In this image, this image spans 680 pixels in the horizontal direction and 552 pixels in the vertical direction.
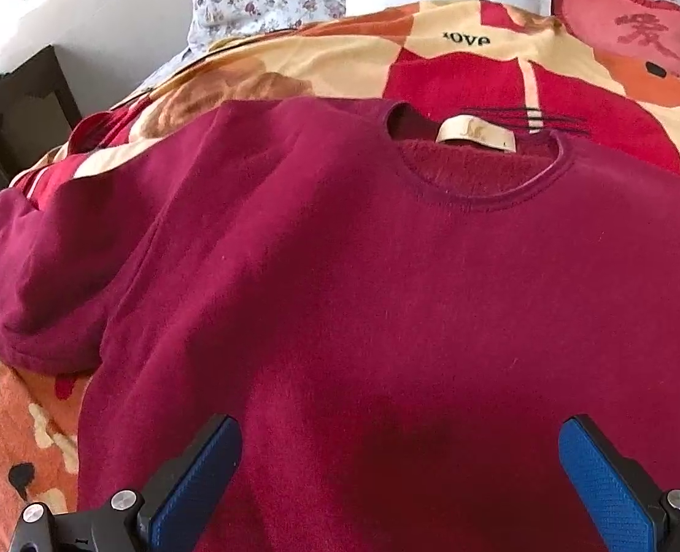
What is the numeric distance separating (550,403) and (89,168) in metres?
0.365

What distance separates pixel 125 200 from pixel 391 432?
0.212m

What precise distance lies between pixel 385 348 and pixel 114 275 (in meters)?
0.167

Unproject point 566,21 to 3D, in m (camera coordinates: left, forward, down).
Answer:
(-0.397, 0.499, -0.501)

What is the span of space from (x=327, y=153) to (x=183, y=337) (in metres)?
0.110

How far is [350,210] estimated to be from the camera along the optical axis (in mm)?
169

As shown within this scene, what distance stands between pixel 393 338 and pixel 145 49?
60.15 inches

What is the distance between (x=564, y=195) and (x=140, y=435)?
21.5cm

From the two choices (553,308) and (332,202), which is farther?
(332,202)

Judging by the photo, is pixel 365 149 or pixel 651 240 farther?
pixel 365 149

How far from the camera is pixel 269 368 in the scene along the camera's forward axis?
14.8 cm

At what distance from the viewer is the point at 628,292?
121 millimetres

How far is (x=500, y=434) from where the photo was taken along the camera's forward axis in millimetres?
115

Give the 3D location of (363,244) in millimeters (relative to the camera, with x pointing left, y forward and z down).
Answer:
(-10, 161, -13)

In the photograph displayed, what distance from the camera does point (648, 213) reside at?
0.135 meters

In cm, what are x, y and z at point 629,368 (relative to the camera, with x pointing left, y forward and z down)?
(-10.7, 10.8, 3.3)

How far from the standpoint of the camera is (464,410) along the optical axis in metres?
0.122

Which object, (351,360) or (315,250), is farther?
(315,250)

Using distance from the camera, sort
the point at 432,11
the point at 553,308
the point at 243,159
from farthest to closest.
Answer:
1. the point at 432,11
2. the point at 243,159
3. the point at 553,308

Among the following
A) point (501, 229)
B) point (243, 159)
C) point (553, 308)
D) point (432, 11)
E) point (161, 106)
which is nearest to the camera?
point (553, 308)

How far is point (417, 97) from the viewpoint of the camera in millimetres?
306

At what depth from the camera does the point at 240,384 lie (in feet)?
0.485

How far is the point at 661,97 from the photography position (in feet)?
0.868
